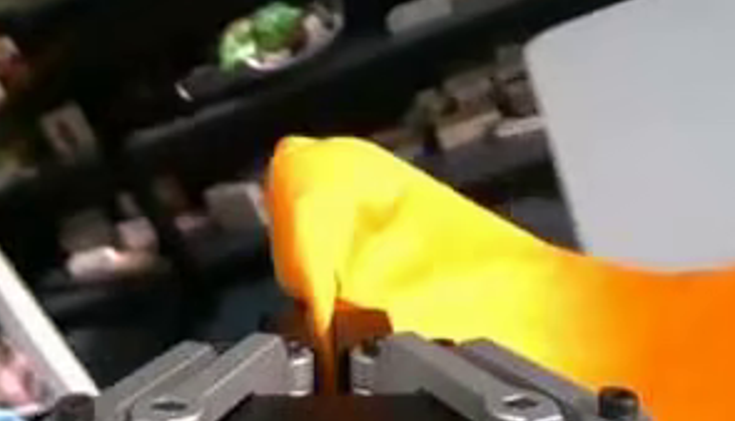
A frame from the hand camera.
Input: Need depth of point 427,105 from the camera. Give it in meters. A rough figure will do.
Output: 1.9 m
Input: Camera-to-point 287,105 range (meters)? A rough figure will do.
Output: 2.0 m
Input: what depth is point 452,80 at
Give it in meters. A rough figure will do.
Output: 1.9 m
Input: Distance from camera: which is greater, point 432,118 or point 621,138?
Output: point 432,118
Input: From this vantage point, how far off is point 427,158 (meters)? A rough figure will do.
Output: 1.9 m
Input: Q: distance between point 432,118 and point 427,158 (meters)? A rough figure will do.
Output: 0.1 m
